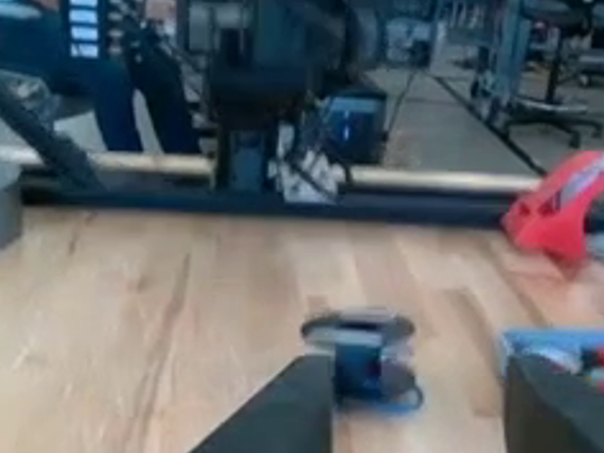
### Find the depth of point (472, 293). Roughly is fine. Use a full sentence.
Point (472, 293) appears at a camera distance of 64 centimeters.

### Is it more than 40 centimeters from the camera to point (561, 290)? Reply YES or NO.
YES

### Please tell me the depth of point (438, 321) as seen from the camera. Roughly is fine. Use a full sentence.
From the lens, point (438, 321) is about 59 centimeters away.

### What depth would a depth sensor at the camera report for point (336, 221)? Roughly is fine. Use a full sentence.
Judging by eye, point (336, 221) is 78 centimeters from the camera.

